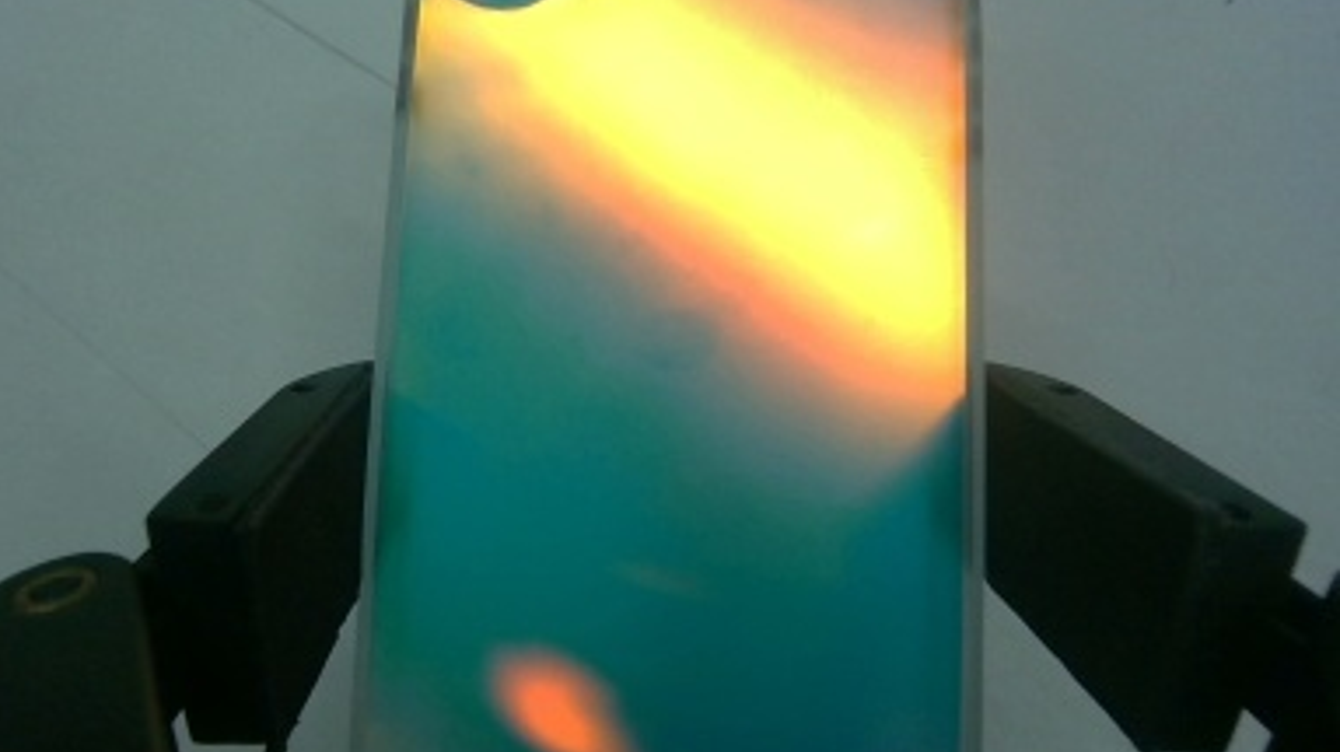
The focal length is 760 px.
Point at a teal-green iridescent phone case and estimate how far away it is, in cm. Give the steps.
Location: (673, 582)
Endpoints: (379, 370), (967, 370)
Size in pixels = 967 - 379 = 588 px
True size ≈ 6.4 cm
Depth = focal length × true size / size in pixels = 760 × 6.4 / 588 = 8.3 cm
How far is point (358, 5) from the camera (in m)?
0.192
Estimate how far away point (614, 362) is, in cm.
8.4
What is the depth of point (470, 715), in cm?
8.0
